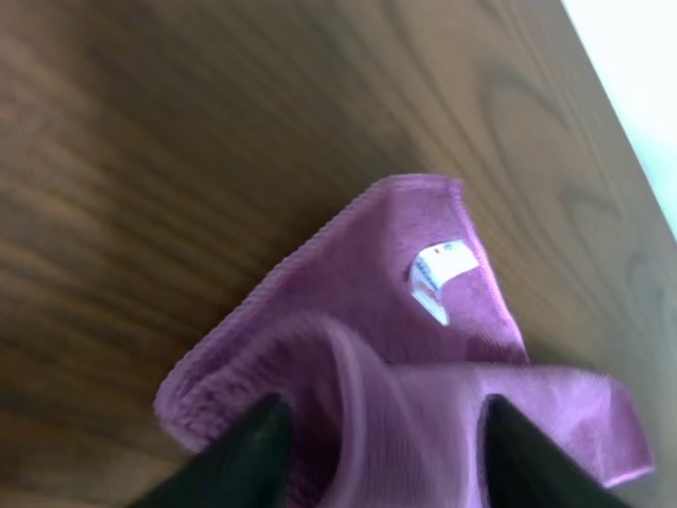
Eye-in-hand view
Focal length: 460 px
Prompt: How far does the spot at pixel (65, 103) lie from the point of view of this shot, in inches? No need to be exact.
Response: 4 in.

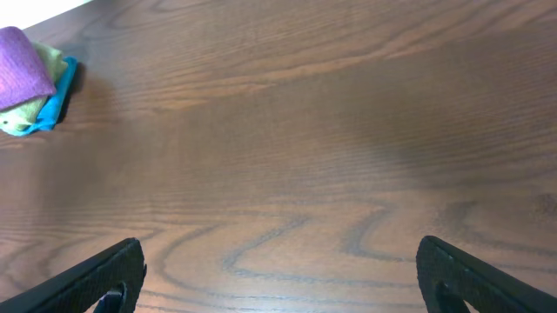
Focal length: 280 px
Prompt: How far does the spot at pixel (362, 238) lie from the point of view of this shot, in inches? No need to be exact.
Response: 11 in.

